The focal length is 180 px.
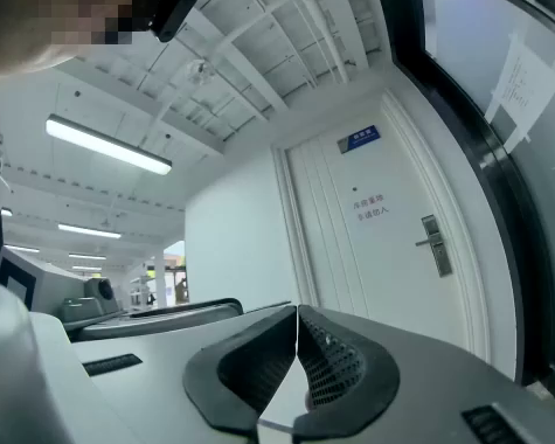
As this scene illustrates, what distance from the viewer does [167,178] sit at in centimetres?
222.7

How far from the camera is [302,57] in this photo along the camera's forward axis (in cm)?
110.8

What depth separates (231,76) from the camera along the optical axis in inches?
47.75

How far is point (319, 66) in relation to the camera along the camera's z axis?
1.21 m

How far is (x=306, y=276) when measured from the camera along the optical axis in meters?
1.07

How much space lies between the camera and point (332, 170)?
1.12m

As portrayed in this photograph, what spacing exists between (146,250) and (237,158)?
9.988 ft

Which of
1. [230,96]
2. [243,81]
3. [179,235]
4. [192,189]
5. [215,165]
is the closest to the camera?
[243,81]

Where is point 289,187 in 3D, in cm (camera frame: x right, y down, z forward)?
(8.3, -24.9, 125.7)

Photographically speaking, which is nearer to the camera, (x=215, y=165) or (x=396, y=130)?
(x=396, y=130)

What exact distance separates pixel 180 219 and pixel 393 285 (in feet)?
10.79

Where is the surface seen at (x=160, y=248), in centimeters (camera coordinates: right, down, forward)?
(-221.1, 49.6, 302.6)

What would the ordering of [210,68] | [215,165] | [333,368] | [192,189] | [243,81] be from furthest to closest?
[192,189], [215,165], [243,81], [210,68], [333,368]

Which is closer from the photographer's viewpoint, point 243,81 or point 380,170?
point 380,170

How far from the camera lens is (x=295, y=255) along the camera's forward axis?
1.11 metres

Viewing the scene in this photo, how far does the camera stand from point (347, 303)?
92.5cm

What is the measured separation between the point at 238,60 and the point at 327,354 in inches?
61.00

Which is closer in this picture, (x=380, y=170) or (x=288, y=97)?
(x=380, y=170)

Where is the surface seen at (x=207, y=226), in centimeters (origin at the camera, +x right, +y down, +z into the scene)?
(-70.5, 4.2, 172.3)

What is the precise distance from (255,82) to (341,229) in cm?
129.4

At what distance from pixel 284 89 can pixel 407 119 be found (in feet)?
3.65

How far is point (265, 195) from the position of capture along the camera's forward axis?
53.67 inches

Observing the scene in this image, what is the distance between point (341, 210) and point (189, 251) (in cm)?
162.5
